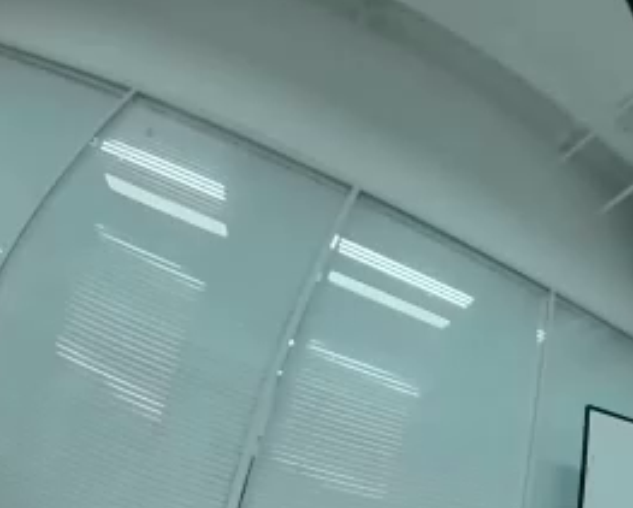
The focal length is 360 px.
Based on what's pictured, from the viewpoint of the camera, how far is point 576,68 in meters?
1.578

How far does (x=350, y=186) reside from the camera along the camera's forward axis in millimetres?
1642

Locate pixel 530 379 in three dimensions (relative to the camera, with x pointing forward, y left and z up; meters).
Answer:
(1.341, -0.915, -0.544)

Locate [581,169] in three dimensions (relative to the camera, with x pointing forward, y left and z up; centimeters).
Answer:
(205.7, -171.1, 68.0)

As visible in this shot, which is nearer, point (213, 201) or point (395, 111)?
point (213, 201)

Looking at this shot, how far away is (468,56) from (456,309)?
1.640m

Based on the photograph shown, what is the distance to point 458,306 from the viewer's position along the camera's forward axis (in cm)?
146.9

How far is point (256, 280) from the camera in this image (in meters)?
1.413

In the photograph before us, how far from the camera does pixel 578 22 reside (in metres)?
1.421

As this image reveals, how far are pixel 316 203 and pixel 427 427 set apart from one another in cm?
101.0

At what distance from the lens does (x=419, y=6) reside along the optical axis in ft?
6.028

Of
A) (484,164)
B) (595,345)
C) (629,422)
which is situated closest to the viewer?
(629,422)

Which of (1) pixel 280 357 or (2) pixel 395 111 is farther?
(2) pixel 395 111

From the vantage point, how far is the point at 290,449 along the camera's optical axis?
3.789 ft

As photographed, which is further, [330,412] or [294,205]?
[294,205]

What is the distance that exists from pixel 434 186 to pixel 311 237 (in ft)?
2.138

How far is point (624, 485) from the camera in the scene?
853mm

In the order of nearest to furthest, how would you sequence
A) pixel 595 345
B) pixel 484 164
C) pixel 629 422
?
pixel 629 422, pixel 595 345, pixel 484 164

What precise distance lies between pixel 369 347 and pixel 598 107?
185.0 centimetres

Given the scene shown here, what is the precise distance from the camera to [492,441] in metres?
1.196

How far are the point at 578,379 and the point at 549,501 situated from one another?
0.640m

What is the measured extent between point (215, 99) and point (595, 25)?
1.819 meters

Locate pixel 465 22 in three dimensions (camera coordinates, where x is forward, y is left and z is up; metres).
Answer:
(1.768, -0.668, 1.279)
